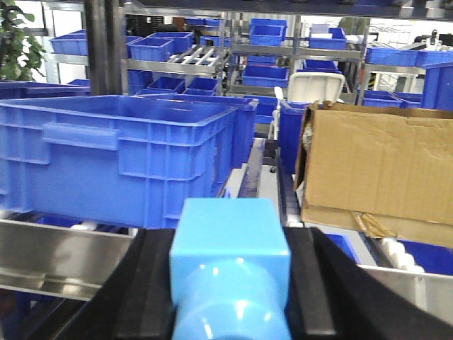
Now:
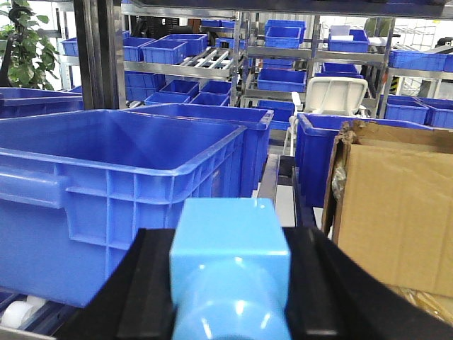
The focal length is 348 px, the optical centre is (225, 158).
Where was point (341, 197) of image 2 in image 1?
[309, 149]
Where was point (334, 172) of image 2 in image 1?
[304, 131]
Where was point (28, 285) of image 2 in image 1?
[84, 211]
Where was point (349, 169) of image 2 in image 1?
[314, 128]
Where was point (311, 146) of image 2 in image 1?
[290, 124]
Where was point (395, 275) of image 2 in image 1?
[348, 203]
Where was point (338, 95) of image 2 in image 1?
[318, 89]
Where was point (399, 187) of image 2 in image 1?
[349, 139]
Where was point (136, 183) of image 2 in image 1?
[168, 133]
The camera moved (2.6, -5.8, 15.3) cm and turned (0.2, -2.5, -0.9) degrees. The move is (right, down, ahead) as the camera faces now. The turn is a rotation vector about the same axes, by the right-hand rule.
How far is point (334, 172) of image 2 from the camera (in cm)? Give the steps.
In image 1: (304, 131)
Lens distortion: small
Without the rotation = (304, 131) rotated by (-0.2, 2.5, 0.9) degrees = (321, 133)
Shift in y = 133 − 172 = -39 px
Pixels from centre = 133 − 158 = -25 px
Depth = (focal length × move down − pixels from centre × move ahead) / shift = (348 × (-5.8) − (-25) × 15.3) / (-39) = (-2018.4 − (-382.5)) / (-39) = -1635.9 / (-39) = 41.9 cm
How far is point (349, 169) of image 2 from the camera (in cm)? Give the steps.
In image 1: (314, 128)
Lens distortion: small
Without the rotation = (314, 128) rotated by (-0.2, 2.5, 0.9) degrees = (331, 130)
Shift in y = 130 − 169 = -39 px
Pixels from centre = 130 − 158 = -28 px
Depth = (focal length × move down − pixels from centre × move ahead) / shift = (348 × (-5.8) − (-28) × 15.3) / (-39) = (-2018.4 − (-428.4)) / (-39) = -1590 / (-39) = 40.8 cm
